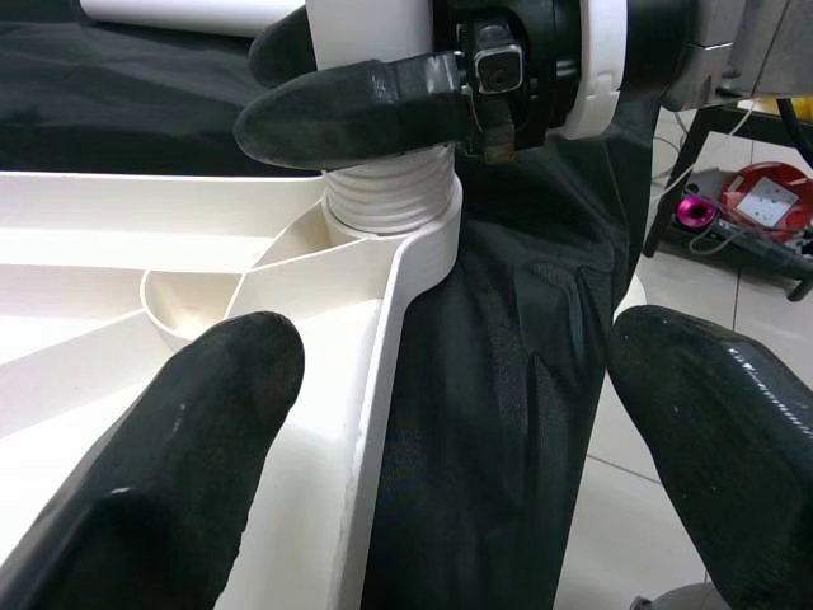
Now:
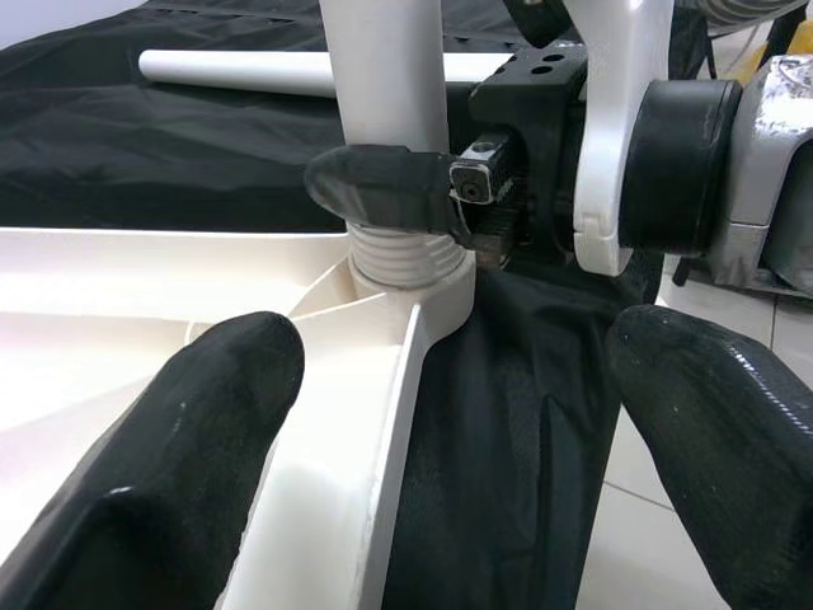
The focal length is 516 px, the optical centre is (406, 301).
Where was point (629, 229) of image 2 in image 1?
moved
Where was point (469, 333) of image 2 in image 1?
[452, 283]
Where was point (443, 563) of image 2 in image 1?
[425, 532]
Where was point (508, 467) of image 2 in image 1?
[494, 428]
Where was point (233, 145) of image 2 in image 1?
[188, 88]
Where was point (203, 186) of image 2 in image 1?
[155, 130]
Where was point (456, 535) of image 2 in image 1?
[439, 502]
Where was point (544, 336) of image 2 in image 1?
[529, 290]
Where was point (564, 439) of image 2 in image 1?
[552, 397]
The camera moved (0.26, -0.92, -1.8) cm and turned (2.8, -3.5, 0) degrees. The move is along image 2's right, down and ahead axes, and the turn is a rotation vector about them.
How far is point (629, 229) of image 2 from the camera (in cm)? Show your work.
In image 1: it moved, so can't triangulate
Estimated depth ≈ 13.5 cm
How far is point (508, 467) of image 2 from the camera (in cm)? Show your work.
In image 1: (494, 428)
Lens distortion: small
Corrected for the turn = (494, 428) rotated by (-2.8, 3.5, 0) degrees = (528, 457)
Parallax in x = 528 - 508 = 20 px
Pixels from centre = 528 - 406 = 122 px
Depth = (focal length * move right - pixels from centre * move ahead) / parallax = (516 * 0.26 - 122 * (-1.8)) / 20 = (134.16 - (-219.6)) / 20 = 353.76 / 20 = 17.7 cm
